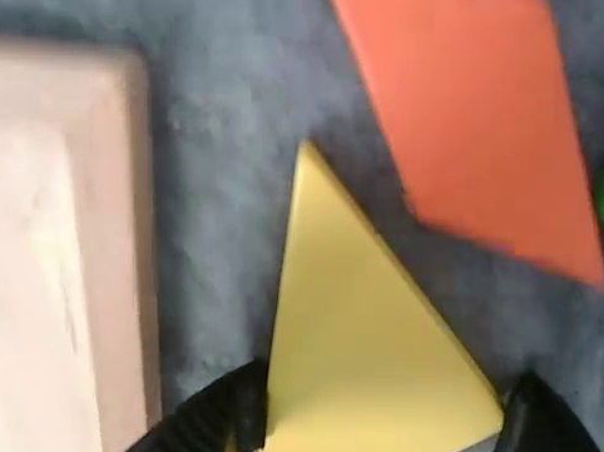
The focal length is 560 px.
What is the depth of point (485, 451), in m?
0.12
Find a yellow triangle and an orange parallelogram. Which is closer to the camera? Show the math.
Yellow triangle: at (359, 371), depth ≈ 11.0 cm
Orange parallelogram: at (478, 119), depth ≈ 8.0 cm
Depths: 8.0 < 11.0
Closer: orange parallelogram
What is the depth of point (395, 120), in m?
0.08
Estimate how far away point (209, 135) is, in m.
0.09
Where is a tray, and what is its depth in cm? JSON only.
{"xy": [120, 244], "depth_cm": 9.5}
